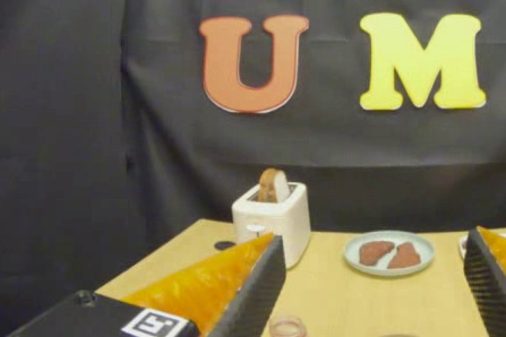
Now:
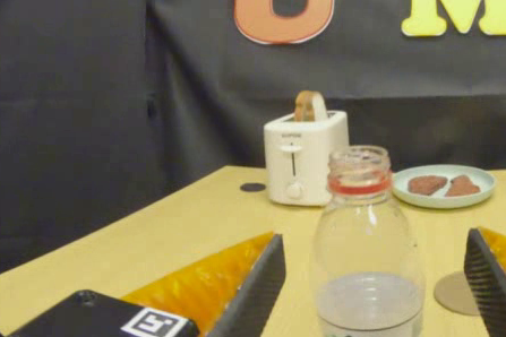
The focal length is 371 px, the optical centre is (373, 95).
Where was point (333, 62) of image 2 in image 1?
[296, 132]
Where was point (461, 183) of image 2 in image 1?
[405, 251]
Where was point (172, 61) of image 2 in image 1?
[147, 121]
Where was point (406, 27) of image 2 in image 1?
[364, 101]
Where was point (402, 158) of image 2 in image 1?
[356, 225]
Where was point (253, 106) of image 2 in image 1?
[223, 168]
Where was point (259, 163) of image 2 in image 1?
[230, 228]
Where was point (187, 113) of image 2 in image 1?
[162, 170]
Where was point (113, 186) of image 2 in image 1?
[100, 235]
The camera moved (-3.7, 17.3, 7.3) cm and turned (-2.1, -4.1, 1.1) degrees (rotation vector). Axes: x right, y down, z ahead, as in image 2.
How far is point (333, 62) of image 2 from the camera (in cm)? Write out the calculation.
In image 1: (296, 132)
Lens distortion: too large to triangulate
Estimated depth ≈ 90.6 cm
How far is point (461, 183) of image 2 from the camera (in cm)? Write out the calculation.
In image 1: (405, 251)
Lens distortion: too large to triangulate
Estimated depth ≈ 65.3 cm
